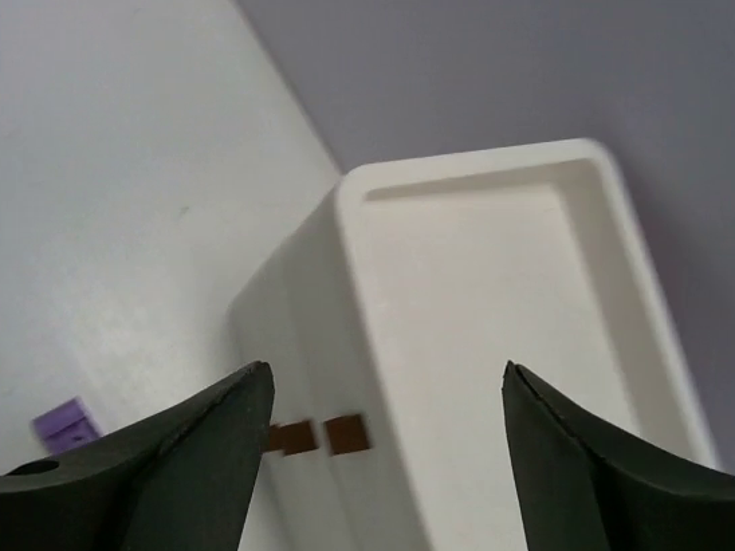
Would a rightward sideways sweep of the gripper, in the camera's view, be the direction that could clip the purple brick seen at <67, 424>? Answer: no
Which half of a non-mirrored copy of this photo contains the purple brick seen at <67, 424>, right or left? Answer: left
